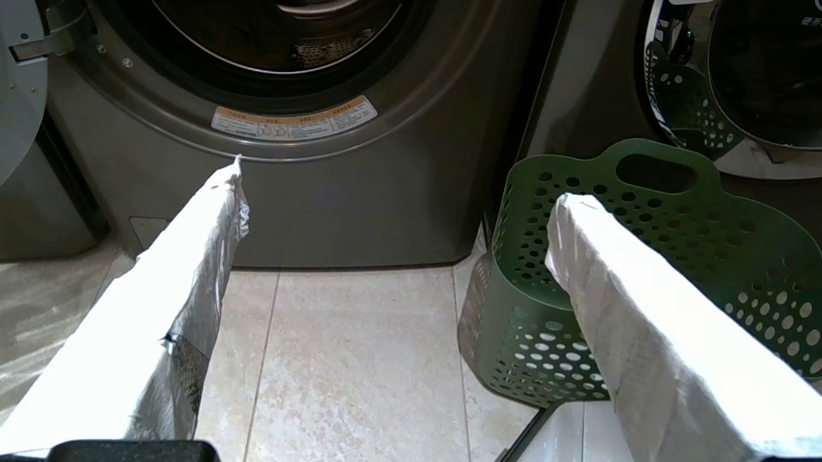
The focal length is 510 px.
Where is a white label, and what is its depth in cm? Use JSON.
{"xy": [305, 127], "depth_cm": 75.9}
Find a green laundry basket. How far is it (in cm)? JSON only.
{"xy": [743, 251], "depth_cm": 70.8}
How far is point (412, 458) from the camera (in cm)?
76.2
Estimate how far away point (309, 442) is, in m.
0.780
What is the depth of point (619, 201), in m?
0.747
